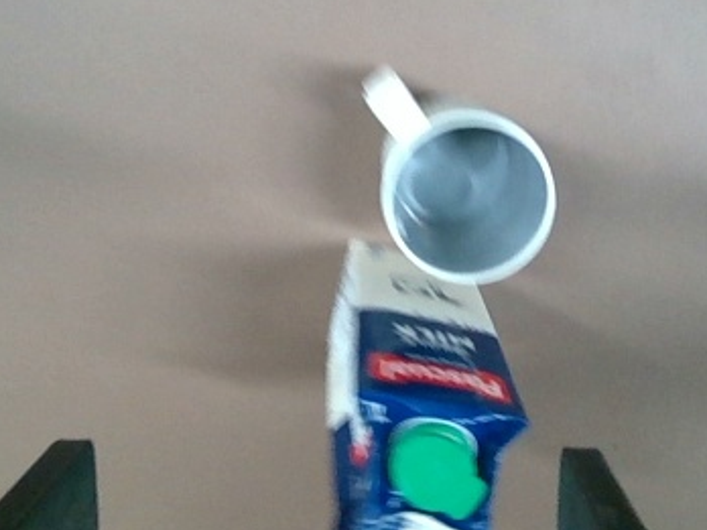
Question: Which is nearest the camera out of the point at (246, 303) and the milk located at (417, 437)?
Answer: The milk located at (417, 437)

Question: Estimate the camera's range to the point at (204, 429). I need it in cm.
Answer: 52.6 centimeters

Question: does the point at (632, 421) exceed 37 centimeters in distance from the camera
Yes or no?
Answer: Yes

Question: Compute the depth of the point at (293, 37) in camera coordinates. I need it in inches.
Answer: 17.5 inches

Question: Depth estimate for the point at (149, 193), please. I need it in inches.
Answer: 18.7 inches

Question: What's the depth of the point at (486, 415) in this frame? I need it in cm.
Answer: 31.4 centimeters

